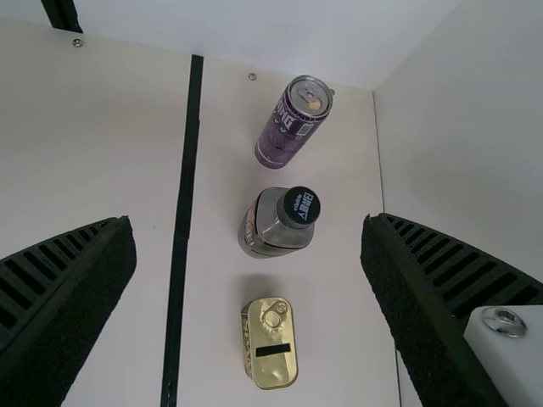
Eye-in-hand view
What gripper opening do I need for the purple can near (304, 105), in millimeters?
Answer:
about 53 millimeters
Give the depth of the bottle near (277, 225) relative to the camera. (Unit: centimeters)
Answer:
about 33.5 centimeters
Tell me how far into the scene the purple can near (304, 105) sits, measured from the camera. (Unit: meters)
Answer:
about 0.369 meters
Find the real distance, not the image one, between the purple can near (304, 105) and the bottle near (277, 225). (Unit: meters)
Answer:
about 0.138 meters
